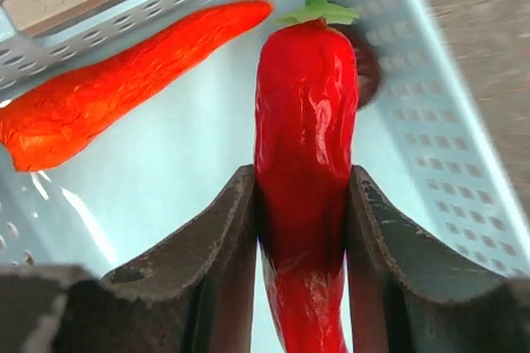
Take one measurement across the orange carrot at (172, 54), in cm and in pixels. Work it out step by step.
Real span ≈ 14.3 cm
Endpoints: (7, 148), (268, 1)
Apparent span = √((268 − 7)² + (148 − 1)²) = 300 px
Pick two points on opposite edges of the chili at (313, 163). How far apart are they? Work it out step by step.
Real span ≈ 2.4 cm
Endpoints: (254, 163), (350, 164)
Apparent span = √((350 − 254)² + (164 − 163)²) = 96 px
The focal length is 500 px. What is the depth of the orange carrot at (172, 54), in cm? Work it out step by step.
Depth = focal length × real span ÷ apparent span = 500 × 14.3 ÷ 300 = 23.8 cm
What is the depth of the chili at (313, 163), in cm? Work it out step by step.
Depth = focal length × real span ÷ apparent span = 500 × 2.4 ÷ 96 = 12.5 cm
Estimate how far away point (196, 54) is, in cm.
25.1
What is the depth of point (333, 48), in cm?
11.9
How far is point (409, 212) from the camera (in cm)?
30.0
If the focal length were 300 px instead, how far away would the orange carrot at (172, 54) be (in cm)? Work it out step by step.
Depth = focal length × real span ÷ apparent span = 300 × 14.3 ÷ 300 = 14.3 cm
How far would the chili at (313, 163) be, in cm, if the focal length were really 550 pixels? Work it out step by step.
Depth = focal length × real span ÷ apparent span = 550 × 2.4 ÷ 96 = 13.8 cm
